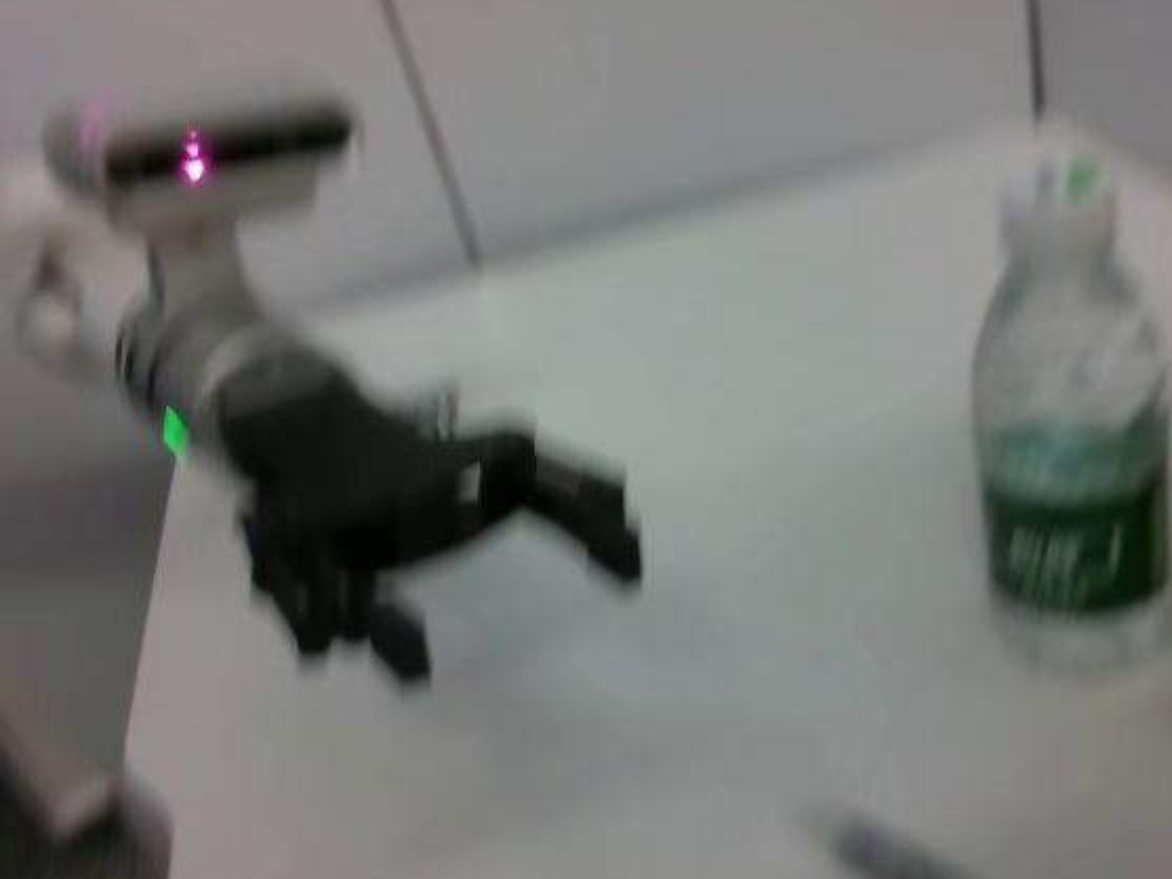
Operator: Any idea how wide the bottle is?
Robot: Around 5.7 cm.
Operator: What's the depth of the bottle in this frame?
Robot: Around 37.8 cm.
